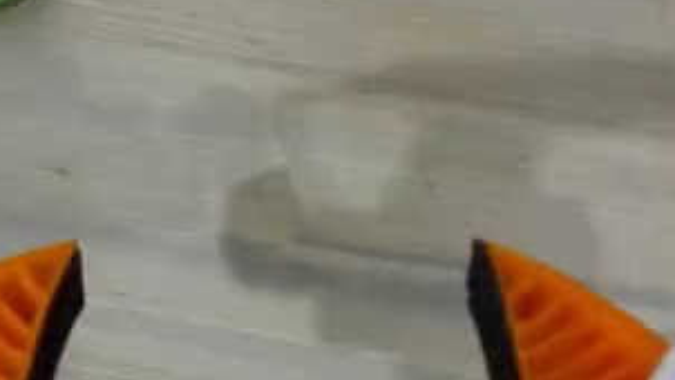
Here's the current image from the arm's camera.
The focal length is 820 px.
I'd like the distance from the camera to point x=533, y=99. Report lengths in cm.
45.1 centimeters
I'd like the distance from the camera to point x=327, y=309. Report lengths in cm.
45.9 centimeters
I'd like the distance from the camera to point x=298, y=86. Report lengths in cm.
44.7 centimeters
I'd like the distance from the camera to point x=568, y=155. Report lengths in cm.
45.4 centimeters
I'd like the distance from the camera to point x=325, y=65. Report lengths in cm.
44.7 centimeters
